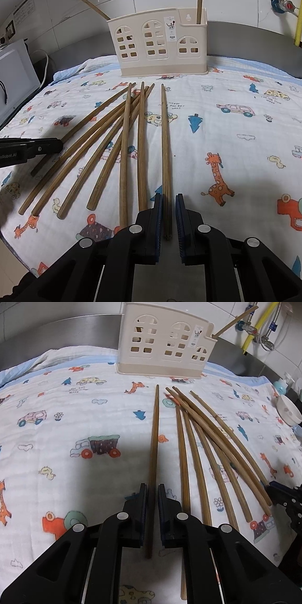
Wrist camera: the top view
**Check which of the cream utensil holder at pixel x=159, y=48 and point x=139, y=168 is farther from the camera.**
The cream utensil holder at pixel x=159, y=48

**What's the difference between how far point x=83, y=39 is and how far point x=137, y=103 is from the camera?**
167 mm

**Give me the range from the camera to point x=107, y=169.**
158 mm

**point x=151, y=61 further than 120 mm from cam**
Yes

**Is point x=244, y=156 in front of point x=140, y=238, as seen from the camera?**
No

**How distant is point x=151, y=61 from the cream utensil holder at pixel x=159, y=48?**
34 mm

